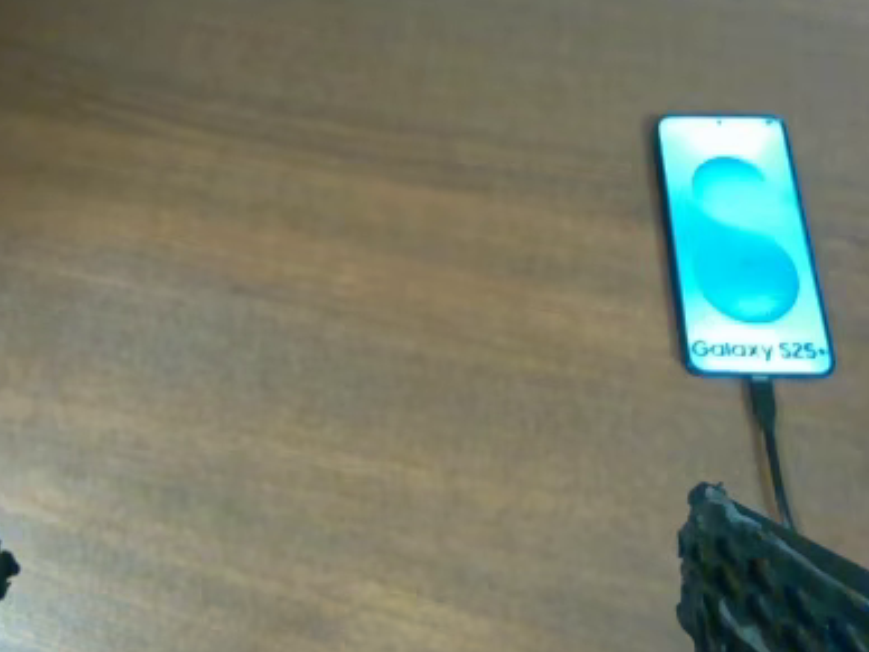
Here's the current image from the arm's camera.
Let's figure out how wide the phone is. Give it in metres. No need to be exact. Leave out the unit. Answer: 0.08
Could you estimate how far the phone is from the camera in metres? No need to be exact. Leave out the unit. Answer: 0.40
